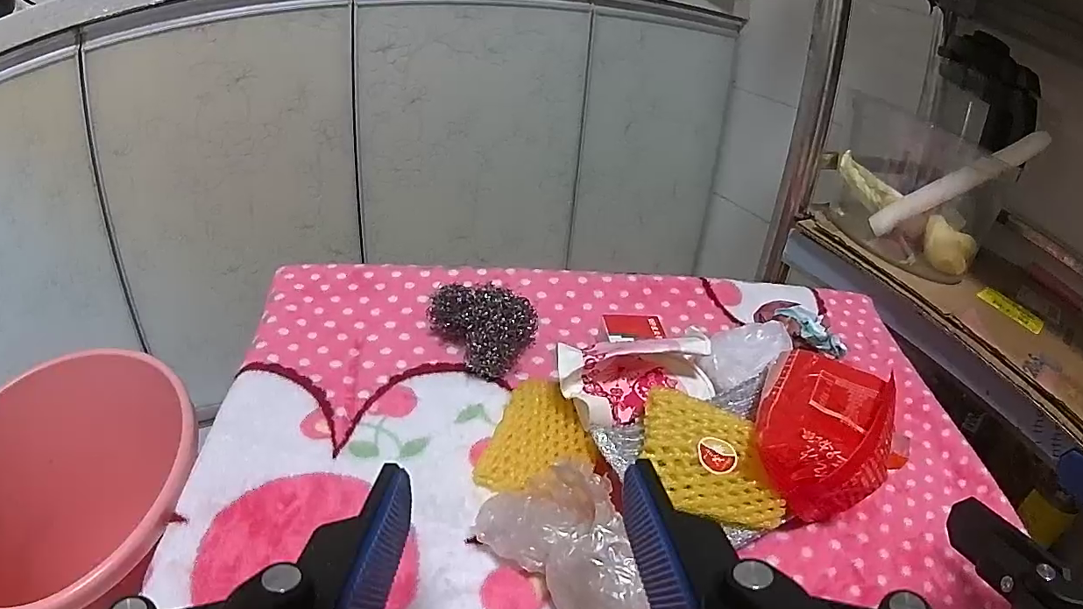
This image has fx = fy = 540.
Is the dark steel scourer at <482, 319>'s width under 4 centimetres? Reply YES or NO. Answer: NO
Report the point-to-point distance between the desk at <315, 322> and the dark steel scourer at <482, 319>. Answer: approximately 12 centimetres
